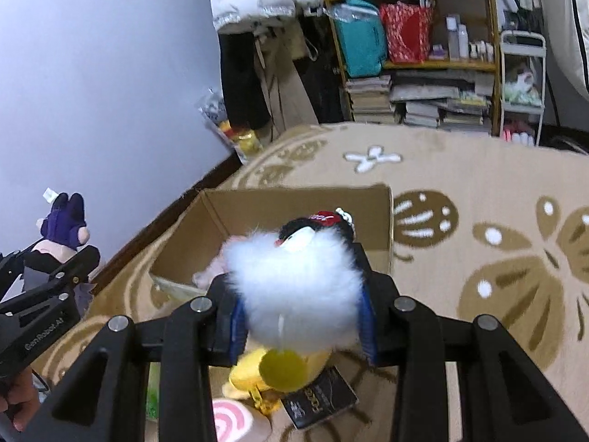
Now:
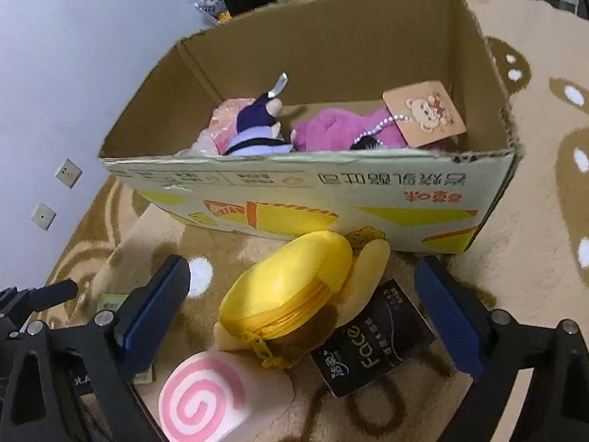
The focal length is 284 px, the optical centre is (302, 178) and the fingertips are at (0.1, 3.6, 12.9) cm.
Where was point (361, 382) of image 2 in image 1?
[312, 421]
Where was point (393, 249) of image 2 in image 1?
[335, 349]
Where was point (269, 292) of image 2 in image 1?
[262, 364]
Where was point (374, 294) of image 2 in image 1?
[321, 372]
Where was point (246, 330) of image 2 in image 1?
[247, 384]
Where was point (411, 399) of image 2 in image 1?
[345, 436]
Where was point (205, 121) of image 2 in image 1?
[216, 250]
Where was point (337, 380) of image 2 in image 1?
[298, 419]
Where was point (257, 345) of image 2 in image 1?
[254, 392]
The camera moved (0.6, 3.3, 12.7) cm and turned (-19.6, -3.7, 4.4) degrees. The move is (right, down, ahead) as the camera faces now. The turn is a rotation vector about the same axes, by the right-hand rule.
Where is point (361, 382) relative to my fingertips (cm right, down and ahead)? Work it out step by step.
Match in image 1: (312, 421)
Lens distortion: too large to triangulate
Estimated depth ≈ 12.2 cm
Right of the camera ≈ 3.2 cm
Down from the camera ≈ 11.1 cm
Offset = (right, down, depth) - fingertips = (3.2, 11.1, 12.2) - (0.1, 3.6, 12.9) = (3.1, 7.5, -0.7) cm
Between the fingers? no
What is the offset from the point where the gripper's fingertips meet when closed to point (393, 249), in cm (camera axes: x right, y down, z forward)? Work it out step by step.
Match in image 1: (335, 349)
Lens distortion: too large to triangulate
Estimated depth ≈ 17.3 cm
Right of the camera ≈ 5.9 cm
Down from the camera ≈ 4.6 cm
Offset = (right, down, depth) - fingertips = (5.9, 4.6, 17.3) - (0.1, 3.6, 12.9) = (5.8, 1.0, 4.4) cm
Between the fingers? no
